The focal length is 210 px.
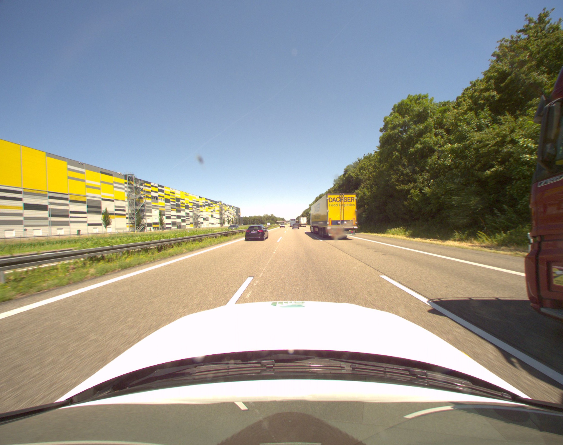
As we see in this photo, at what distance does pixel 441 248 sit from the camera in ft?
36.8

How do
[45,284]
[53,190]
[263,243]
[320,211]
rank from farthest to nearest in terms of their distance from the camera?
[53,190] → [320,211] → [263,243] → [45,284]

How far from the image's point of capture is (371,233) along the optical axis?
85.2 feet

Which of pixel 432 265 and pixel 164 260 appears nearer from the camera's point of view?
pixel 432 265

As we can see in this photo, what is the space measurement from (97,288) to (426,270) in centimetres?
913

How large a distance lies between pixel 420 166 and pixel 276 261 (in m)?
22.6

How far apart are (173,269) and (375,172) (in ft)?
110

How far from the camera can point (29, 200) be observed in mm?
64719

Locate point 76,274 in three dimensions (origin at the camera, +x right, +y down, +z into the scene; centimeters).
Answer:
(-651, 162, 656)

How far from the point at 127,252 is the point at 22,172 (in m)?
90.9

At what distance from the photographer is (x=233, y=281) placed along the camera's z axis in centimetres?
560

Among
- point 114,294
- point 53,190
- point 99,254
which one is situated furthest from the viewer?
point 53,190

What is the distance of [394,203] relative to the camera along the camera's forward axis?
90.0 feet

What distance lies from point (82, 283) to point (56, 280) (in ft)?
2.09

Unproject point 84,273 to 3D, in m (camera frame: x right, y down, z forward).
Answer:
(-6.06, 1.55, 6.35)

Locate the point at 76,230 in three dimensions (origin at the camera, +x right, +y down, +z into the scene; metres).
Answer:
(-77.82, 3.40, 78.38)

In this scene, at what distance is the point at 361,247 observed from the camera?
12546mm

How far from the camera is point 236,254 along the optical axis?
34.5 feet

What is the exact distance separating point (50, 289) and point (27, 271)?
3725 mm

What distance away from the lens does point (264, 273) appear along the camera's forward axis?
649 centimetres

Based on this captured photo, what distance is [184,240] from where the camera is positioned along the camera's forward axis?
1504cm

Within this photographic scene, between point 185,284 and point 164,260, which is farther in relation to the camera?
point 164,260

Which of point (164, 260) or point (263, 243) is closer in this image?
point (164, 260)
